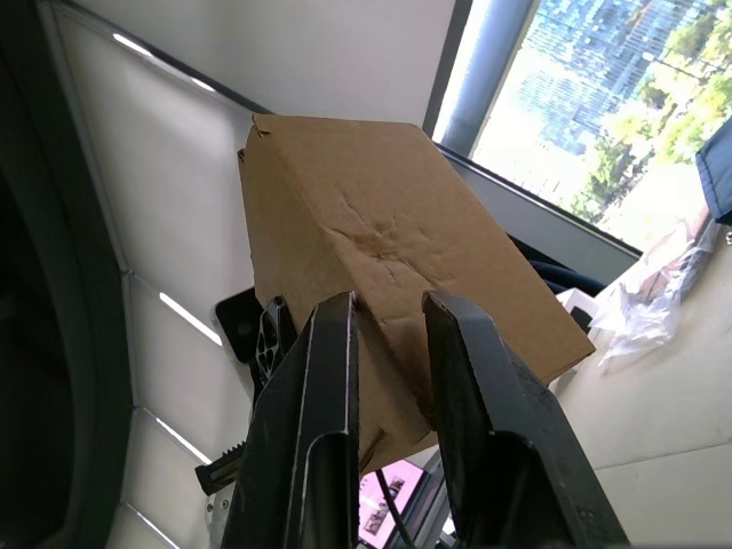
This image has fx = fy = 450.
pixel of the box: 389,216
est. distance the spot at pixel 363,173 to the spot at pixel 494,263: 1.9 in.
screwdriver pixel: Not in this picture.
